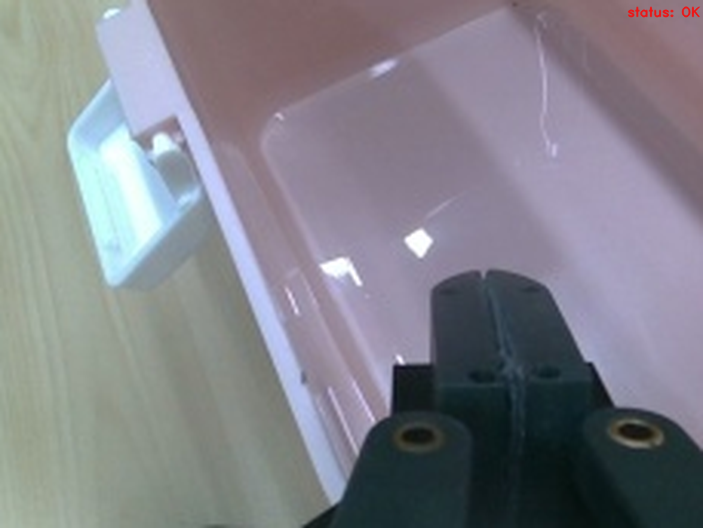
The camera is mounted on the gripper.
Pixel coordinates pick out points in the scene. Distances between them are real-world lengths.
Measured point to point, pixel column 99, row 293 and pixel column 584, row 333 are 17.8 cm apart.
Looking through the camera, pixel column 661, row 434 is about 6.7 cm away.
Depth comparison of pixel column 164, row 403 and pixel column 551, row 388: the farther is pixel column 164, row 403.
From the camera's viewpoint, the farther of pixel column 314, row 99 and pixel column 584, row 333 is pixel column 314, row 99.
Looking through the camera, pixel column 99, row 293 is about 26.3 cm away.
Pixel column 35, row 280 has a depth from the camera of 27.2 cm.
